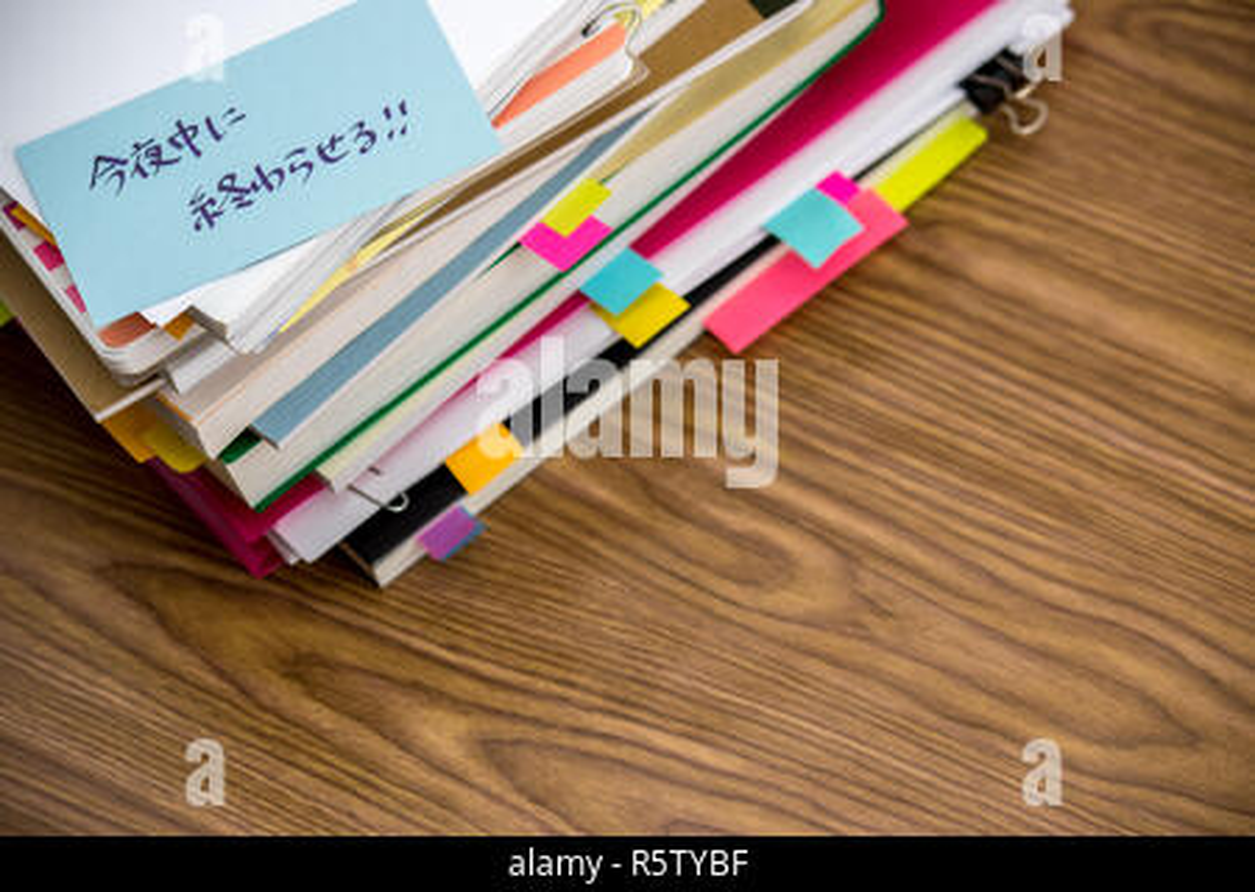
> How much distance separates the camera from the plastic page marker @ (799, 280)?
Approximately 66.1 cm.
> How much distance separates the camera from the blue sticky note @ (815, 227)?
Approximately 65.2 cm.
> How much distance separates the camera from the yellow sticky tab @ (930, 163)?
Approximately 68.2 cm.
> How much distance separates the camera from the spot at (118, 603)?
Approximately 62.1 cm.
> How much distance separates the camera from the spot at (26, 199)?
Approximately 54.9 cm.
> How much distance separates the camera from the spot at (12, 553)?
Approximately 62.9 cm.
